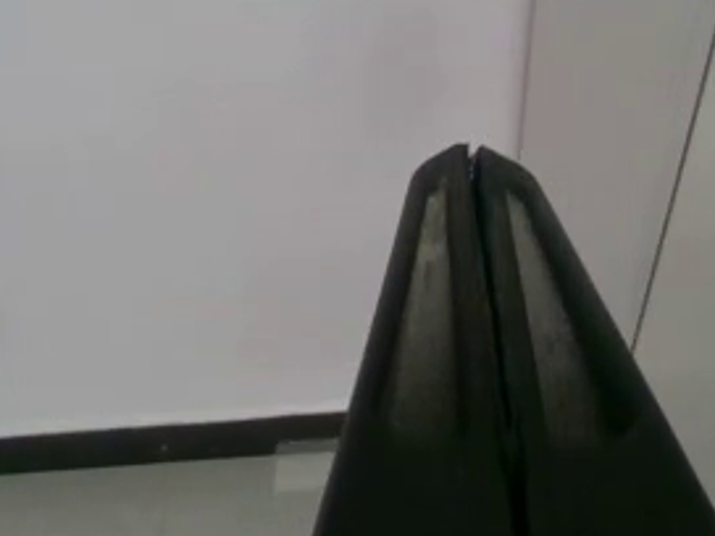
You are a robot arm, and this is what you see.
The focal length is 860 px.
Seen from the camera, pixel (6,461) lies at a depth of 1139 millimetres.
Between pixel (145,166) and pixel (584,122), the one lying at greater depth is pixel (145,166).
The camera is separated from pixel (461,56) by 740 millimetres.
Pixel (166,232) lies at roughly 876 millimetres from the camera.
